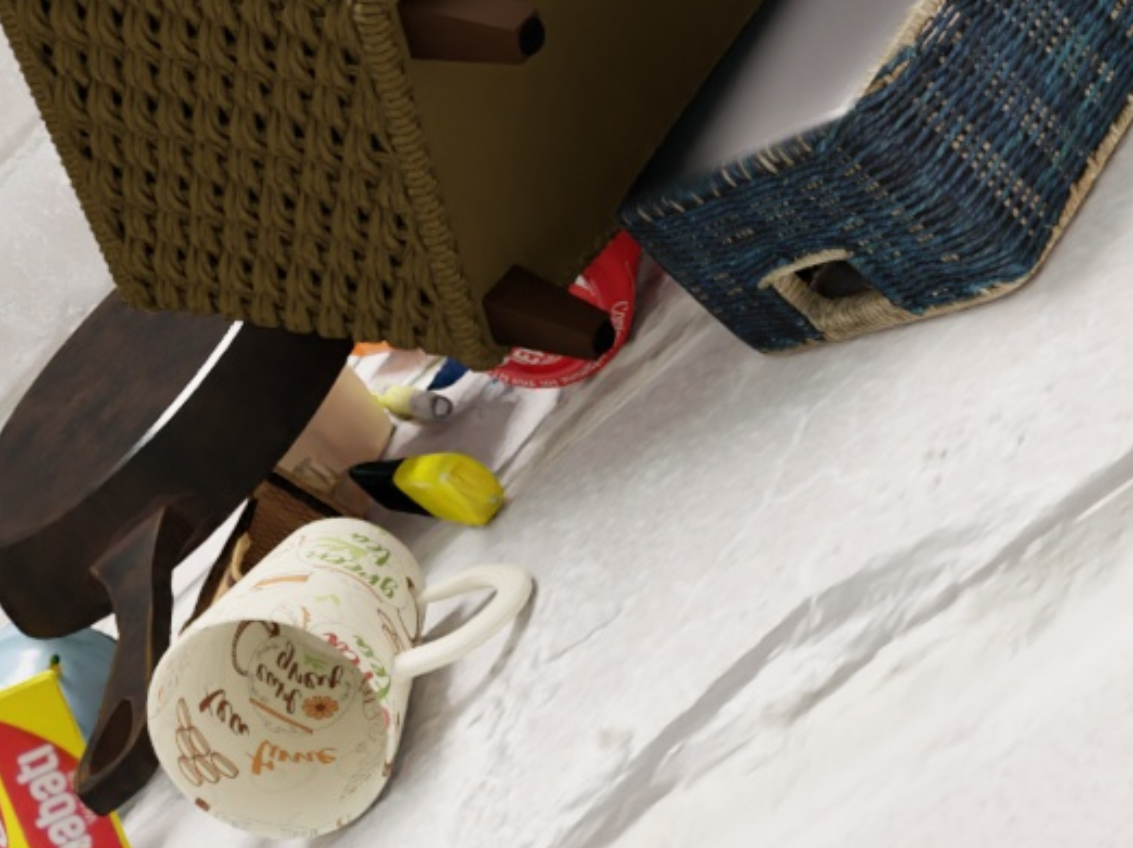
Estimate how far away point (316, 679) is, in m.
0.627
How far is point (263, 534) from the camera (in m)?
0.870
